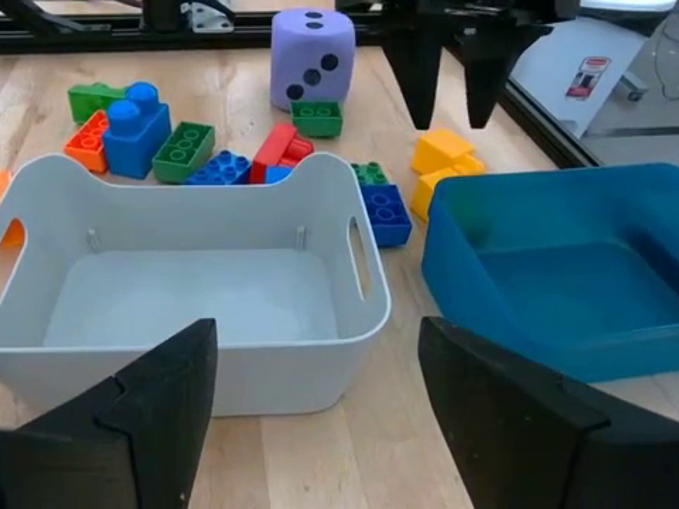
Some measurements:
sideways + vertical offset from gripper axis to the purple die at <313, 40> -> Right: 2.6 centimetres; up: 9.5 centimetres
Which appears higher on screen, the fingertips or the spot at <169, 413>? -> The fingertips
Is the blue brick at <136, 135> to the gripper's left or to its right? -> Left
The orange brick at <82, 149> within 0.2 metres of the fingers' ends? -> No
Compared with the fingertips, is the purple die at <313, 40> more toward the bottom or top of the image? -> Top
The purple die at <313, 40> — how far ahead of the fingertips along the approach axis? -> Around 36.6 centimetres
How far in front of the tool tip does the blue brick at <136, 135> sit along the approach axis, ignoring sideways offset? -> Around 28.3 centimetres
